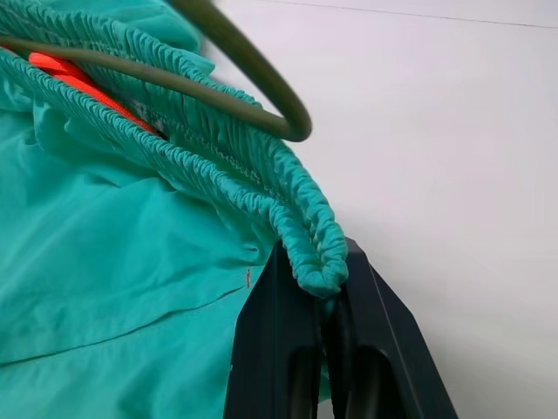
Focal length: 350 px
d_depth(the spot at (43, 111), the spot at (207, 137)): 45 mm
greater camera distance (the spot at (116, 180), the spot at (315, 392)): the spot at (116, 180)
point-to-point distance the spot at (125, 278)–the spot at (43, 111): 81 mm
greater camera distance (the spot at (261, 150), the spot at (125, 278)): the spot at (125, 278)
lens-to-spot at (226, 135) distance: 91 mm
